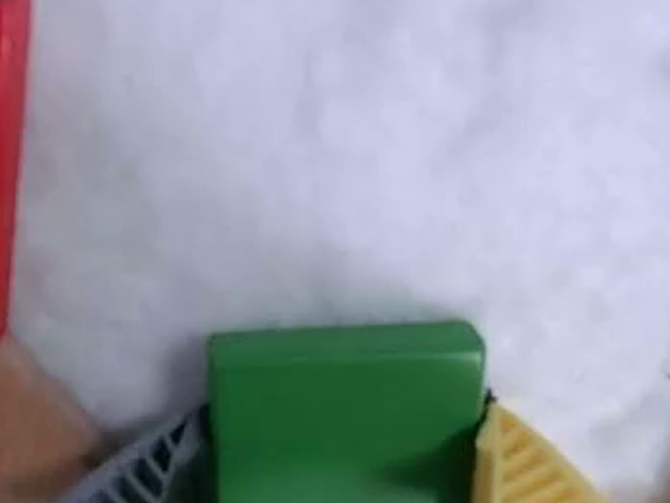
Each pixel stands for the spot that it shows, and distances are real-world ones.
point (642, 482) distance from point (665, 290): 3.0 centimetres
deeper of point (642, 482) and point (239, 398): point (642, 482)
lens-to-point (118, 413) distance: 11.7 centimetres
